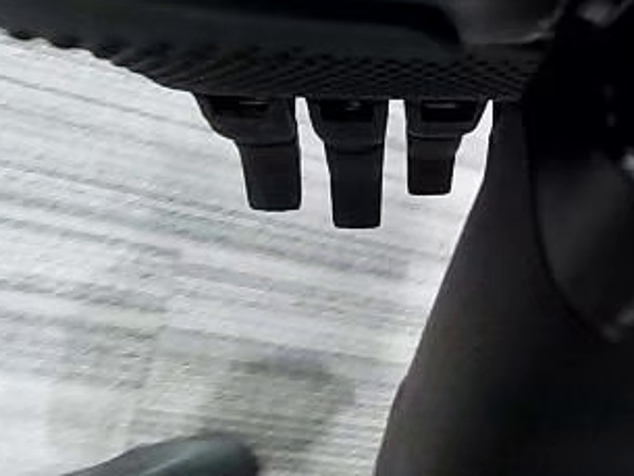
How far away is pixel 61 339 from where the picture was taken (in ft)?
1.918

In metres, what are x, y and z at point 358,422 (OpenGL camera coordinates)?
(0.041, -0.166, -0.598)

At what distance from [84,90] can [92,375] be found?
23.8 centimetres

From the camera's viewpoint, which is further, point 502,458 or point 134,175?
point 134,175

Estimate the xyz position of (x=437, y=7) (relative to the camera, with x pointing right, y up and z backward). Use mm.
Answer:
(12, 24, -63)

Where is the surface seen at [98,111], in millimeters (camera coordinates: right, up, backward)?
(-182, 111, -585)

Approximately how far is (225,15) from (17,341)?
569 millimetres

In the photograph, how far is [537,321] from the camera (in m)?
0.076

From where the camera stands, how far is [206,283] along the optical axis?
59.0cm

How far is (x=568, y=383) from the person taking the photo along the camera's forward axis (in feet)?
0.247

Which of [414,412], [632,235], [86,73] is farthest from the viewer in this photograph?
[86,73]

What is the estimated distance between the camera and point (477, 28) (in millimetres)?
67

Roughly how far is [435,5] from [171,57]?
3.3 centimetres

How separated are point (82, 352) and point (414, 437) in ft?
1.719

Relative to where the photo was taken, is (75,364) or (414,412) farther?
(75,364)

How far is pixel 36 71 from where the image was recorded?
1.909 feet

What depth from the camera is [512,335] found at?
7.9cm

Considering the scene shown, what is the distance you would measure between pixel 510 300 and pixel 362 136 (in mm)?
58

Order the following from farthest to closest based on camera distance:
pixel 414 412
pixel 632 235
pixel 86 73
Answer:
pixel 86 73 → pixel 414 412 → pixel 632 235

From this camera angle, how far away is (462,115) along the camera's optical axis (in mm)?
102

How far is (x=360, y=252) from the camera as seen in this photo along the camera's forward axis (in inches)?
23.53

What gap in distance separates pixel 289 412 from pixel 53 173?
286 mm

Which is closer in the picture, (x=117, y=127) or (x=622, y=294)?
(x=622, y=294)
